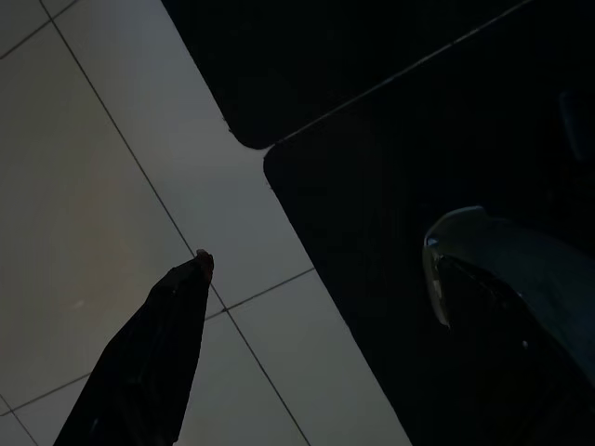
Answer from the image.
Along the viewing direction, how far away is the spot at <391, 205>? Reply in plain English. Approximately 57.3cm.
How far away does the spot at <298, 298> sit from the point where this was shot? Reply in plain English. 62.1cm, roughly.
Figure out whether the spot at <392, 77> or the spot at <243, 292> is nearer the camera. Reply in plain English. The nearer one is the spot at <392, 77>.
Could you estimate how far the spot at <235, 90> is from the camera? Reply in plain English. Roughly 55.7cm.
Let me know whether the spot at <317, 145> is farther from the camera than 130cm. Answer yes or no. No.
